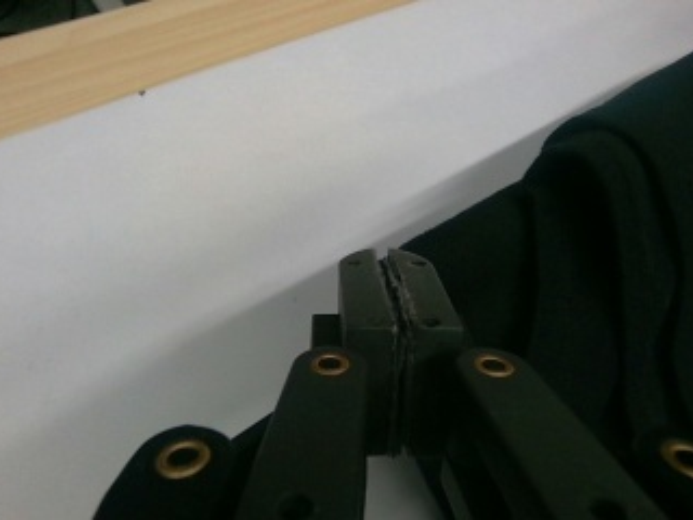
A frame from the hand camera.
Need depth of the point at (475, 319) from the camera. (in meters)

Its depth is about 0.168 m.

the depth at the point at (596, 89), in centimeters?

It's 26.0 cm away.

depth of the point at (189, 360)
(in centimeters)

Approximately 16.0 cm.

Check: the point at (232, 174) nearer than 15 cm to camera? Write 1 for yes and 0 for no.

0

